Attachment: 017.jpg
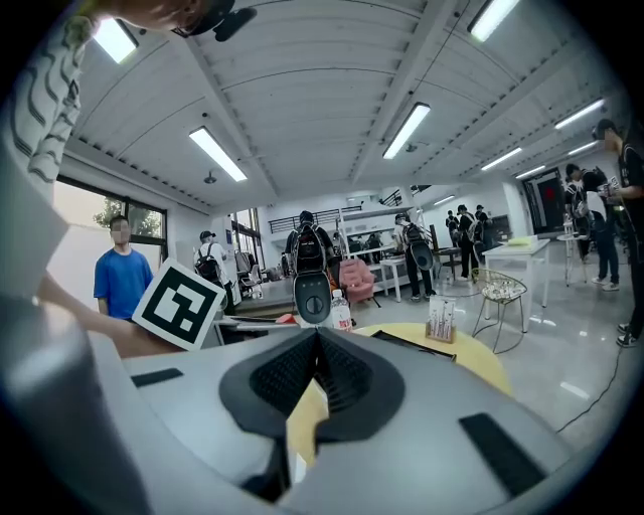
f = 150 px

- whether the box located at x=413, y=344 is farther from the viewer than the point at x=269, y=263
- no
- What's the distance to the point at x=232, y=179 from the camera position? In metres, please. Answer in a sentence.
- The camera is 2.64 m from the point at x=232, y=179.
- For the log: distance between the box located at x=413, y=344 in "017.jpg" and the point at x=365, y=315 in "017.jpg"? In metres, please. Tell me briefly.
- About 2.12 m apart.
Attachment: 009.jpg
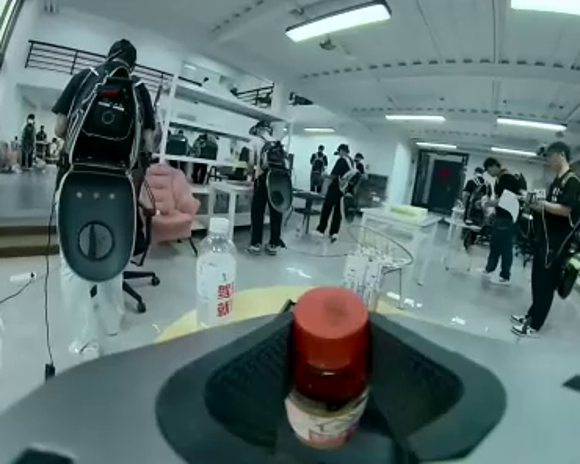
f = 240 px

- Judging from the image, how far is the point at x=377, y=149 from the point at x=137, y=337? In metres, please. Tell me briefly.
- Roughly 4.67 m in a straight line.
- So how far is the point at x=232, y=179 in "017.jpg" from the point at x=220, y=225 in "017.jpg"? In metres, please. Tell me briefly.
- Roughly 2.04 m.
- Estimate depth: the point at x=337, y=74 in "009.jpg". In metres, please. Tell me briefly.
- Depth: 3.45 m.
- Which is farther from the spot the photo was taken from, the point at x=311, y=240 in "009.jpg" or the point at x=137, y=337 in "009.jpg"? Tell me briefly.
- the point at x=311, y=240 in "009.jpg"
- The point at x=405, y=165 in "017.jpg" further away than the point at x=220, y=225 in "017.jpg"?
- no
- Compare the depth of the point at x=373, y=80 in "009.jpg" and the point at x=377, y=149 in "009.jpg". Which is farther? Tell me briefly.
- the point at x=377, y=149 in "009.jpg"
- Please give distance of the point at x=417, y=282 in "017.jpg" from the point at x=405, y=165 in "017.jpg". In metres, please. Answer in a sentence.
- It's about 2.77 m.
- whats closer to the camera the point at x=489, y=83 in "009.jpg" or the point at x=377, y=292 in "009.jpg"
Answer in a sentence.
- The point at x=377, y=292 in "009.jpg" is nearer.
